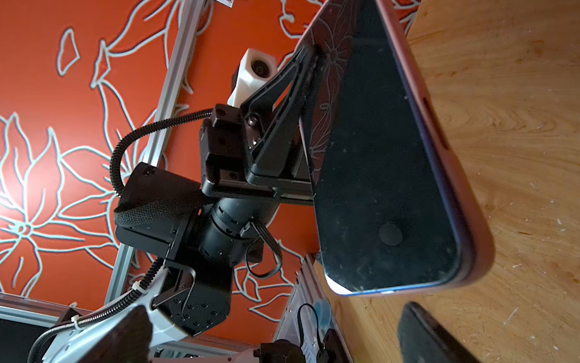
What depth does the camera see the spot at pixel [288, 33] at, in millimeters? 594 mm
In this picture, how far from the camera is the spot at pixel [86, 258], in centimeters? 65.5 cm
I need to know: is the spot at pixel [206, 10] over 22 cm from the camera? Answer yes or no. yes
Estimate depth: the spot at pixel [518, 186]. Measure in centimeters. 30.7 cm
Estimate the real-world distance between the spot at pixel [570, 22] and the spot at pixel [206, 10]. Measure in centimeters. 55.4 cm
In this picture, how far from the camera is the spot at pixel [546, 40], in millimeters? 315 mm
